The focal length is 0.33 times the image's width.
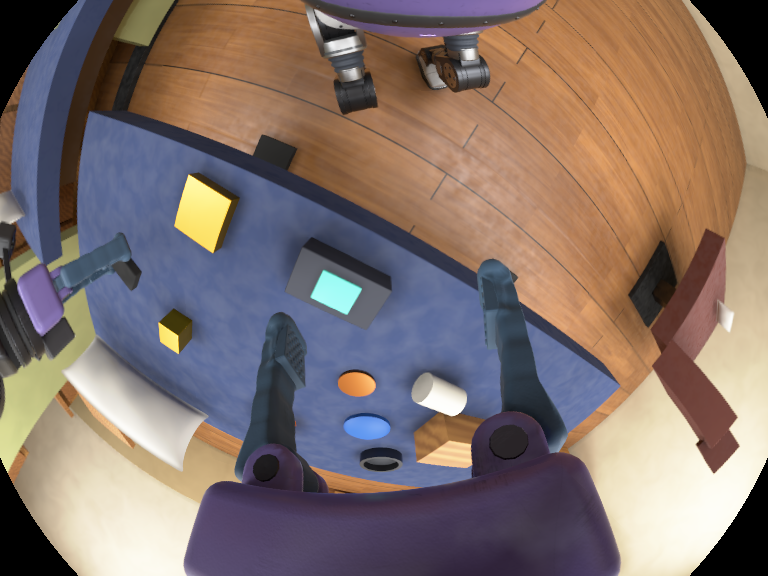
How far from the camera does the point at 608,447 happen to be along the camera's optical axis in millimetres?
1939

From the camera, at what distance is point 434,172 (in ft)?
3.30

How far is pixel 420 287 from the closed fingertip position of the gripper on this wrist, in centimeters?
28.1

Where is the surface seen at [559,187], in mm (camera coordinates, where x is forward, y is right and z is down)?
(1004, 896, -513)

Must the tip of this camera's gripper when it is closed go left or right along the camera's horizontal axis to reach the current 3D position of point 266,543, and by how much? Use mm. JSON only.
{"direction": "left", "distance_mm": 22}

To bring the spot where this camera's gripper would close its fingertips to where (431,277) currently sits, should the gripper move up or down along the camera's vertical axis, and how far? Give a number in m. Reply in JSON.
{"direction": "up", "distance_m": 0.028}

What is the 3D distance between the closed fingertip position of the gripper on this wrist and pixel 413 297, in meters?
0.29

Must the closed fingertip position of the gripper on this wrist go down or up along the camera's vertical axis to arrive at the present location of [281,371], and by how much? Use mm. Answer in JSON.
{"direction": "down", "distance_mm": 26}

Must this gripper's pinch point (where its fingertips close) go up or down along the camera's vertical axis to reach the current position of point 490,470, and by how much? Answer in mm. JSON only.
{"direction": "down", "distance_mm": 28}

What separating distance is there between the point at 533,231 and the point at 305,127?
119.6cm

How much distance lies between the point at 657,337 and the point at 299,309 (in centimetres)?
183.7

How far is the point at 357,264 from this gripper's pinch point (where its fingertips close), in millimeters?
242

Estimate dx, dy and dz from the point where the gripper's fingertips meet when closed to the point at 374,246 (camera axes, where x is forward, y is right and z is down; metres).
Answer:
(0.242, -0.015, -0.074)

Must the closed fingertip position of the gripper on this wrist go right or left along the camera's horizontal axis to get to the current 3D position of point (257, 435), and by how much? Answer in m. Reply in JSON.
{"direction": "left", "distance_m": 0.043}

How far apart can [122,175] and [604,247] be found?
210.5 centimetres

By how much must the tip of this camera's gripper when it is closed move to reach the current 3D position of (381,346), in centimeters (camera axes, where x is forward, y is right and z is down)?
(33.2, -0.5, 9.9)

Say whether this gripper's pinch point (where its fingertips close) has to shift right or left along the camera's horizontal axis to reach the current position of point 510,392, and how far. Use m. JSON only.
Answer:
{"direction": "right", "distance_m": 0.034}

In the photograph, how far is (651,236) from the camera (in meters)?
1.08

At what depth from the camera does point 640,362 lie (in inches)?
67.69

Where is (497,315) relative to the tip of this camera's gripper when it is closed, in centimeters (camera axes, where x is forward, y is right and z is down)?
(-4.5, 4.3, -0.1)
